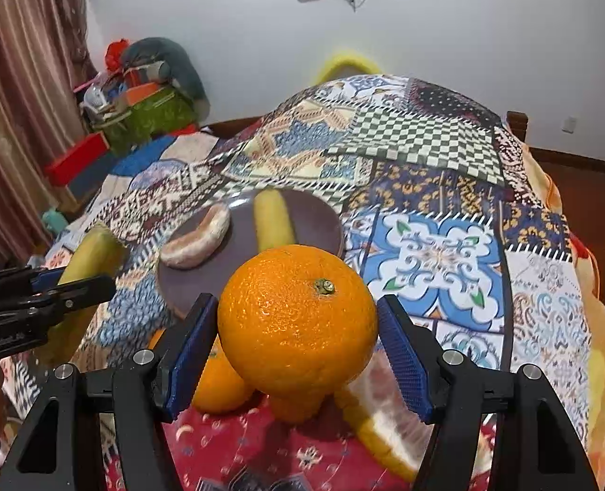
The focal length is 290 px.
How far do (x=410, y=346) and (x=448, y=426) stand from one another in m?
0.033

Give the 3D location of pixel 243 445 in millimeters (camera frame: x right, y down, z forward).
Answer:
(-36, 127, 150)

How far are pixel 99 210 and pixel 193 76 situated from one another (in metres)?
1.317

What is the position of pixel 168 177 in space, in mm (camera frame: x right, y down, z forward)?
(-218, -109, 432)

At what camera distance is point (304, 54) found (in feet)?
4.036

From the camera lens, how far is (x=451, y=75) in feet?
3.545

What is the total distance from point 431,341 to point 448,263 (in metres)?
0.171

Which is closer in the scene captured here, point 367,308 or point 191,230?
point 367,308

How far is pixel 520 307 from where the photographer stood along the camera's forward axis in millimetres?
191

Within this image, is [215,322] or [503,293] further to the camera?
[503,293]

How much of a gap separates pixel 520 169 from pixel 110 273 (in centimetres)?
56.3

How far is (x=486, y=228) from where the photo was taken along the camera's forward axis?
0.264 m

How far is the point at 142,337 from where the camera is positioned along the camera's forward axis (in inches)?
9.06

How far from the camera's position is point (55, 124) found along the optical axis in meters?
1.153

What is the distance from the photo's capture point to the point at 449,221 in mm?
275

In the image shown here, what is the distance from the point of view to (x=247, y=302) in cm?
10.4

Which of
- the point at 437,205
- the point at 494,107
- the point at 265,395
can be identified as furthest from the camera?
the point at 494,107

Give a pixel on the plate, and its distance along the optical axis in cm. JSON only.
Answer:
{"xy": [313, 217], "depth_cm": 30.3}
